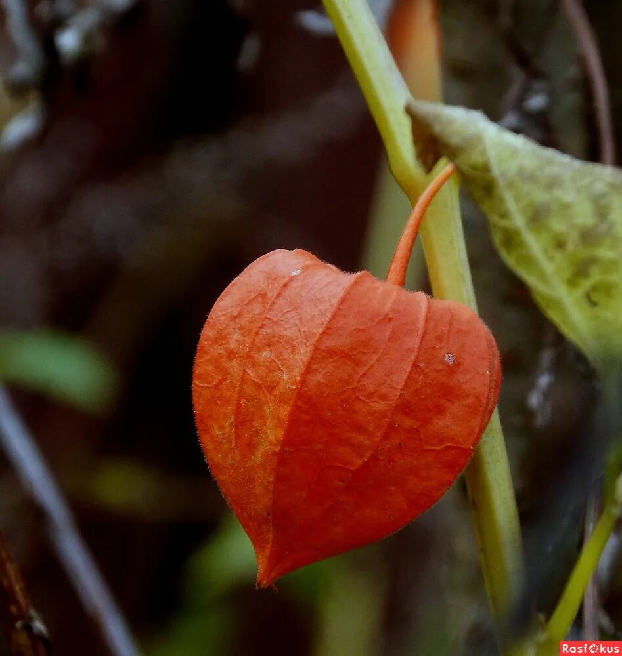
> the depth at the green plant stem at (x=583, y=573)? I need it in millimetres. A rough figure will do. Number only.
175
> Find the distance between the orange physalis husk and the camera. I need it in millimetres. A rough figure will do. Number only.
164
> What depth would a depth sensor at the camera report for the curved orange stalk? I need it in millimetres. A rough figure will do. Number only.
180
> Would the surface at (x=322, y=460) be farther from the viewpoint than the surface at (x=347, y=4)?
no
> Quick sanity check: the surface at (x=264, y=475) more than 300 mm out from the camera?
no
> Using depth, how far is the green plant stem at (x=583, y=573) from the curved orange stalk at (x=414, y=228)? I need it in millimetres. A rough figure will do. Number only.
61
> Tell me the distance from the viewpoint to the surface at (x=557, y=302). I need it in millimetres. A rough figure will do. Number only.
181
